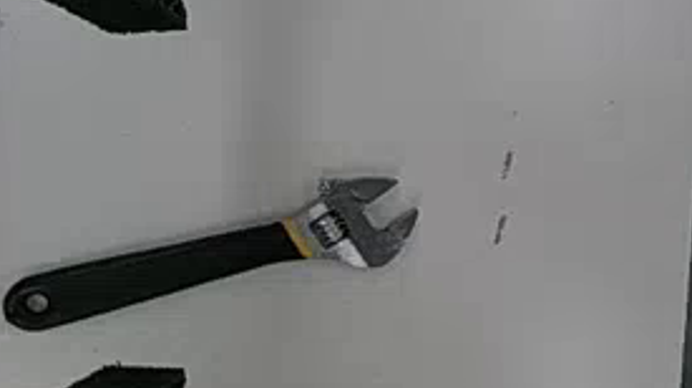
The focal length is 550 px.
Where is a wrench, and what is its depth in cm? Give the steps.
Location: (76, 293)
Edge pixels: (10, 287), (418, 211)
Size in pixels = √((418 − 10)² + (287 − 211)²) = 415 px
True size ≈ 19.0 cm
Depth = focal length × true size / size in pixels = 550 × 19.0 / 415 = 25.2 cm
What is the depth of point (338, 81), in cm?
27.7
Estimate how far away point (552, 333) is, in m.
0.330
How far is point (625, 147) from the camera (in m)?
0.331
